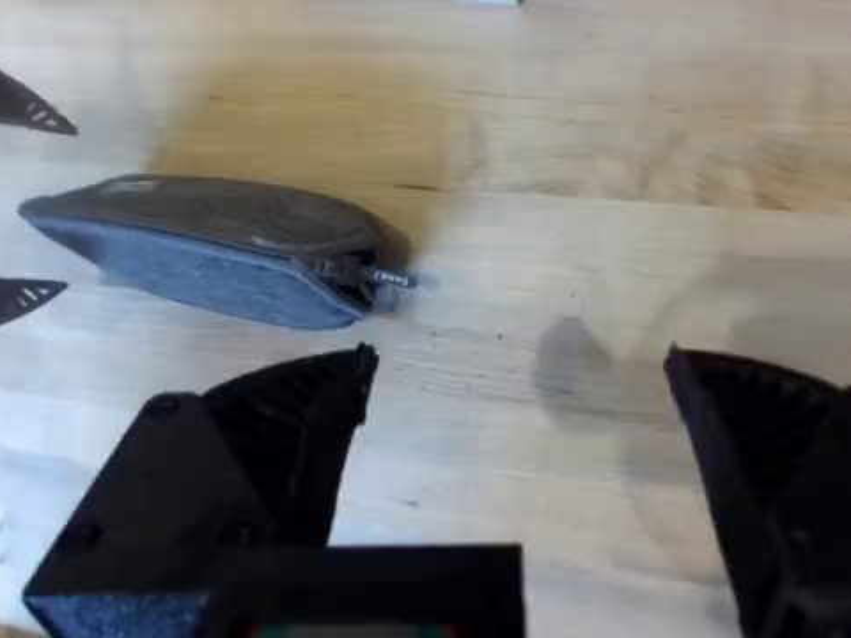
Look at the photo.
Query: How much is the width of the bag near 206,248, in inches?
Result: 3.4 in
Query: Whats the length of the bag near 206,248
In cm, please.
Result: It's about 24.3 cm long.
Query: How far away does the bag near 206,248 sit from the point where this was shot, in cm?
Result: Approximately 37.6 cm.
